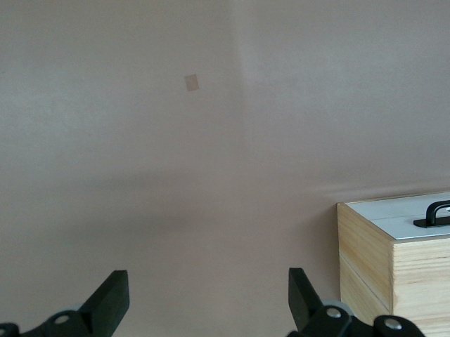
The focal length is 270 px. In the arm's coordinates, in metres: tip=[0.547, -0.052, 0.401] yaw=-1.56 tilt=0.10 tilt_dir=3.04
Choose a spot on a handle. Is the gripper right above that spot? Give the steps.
Handle: pixel (433, 211)
Going straight down, the gripper lands at: (224, 162)
Gap right in the picture ≈ 0.332 m
Gap up in the picture ≈ -0.056 m
Picture right, in the arm's axes = (cos(yaw), sin(yaw)) = (cos(-1.56), sin(-1.56)) = (0.011, -1.000)
Picture up, in the arm's axes = (-sin(yaw), cos(yaw)) = (1.000, 0.011)
Move = gap right × picture right + gap up × picture up = 0.332 × (0.011, -1.000) + (-0.056) × (1.000, 0.011) = (-0.052, -0.333) m
Goal = tip + move = (0.547, -0.052) + (-0.052, -0.333) = (0.495, -0.385) m
Distance to move = √((-0.052)² + (-0.333)²) = 0.337 m
Lined up (within 0.02 m)? 0.337 ≥ 0.02, so no
